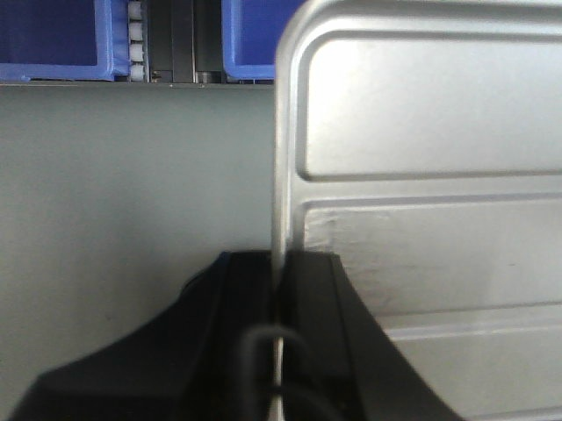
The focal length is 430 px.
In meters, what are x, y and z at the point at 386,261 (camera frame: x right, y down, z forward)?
(0.036, 0.022, 0.135)

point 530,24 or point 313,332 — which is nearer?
point 313,332

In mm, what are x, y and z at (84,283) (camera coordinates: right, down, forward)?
(-398, 199, 935)

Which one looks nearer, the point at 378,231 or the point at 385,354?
the point at 385,354

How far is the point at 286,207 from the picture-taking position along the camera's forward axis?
121 millimetres

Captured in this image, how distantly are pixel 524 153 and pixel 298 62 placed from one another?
2.93 inches

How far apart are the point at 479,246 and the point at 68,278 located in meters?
0.951

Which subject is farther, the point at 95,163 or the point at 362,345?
the point at 95,163

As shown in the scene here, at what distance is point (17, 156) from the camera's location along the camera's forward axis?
0.912m

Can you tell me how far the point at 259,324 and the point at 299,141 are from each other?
2.22 inches

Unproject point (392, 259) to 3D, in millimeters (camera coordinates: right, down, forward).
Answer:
(38, 21, 135)

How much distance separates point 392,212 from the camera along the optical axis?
13.0 cm

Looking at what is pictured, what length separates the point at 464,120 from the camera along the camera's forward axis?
125 millimetres

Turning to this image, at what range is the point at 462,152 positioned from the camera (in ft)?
0.419

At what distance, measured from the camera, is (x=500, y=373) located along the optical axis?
0.516ft

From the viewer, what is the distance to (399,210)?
131 millimetres

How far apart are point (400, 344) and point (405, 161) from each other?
6.3 cm

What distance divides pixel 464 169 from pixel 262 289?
0.245 feet

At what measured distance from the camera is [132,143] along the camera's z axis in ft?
3.023

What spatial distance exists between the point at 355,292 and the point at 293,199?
0.122 feet

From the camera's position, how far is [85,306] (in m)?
0.939

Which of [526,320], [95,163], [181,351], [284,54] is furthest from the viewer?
[95,163]

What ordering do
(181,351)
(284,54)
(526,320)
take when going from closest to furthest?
1. (181,351)
2. (284,54)
3. (526,320)
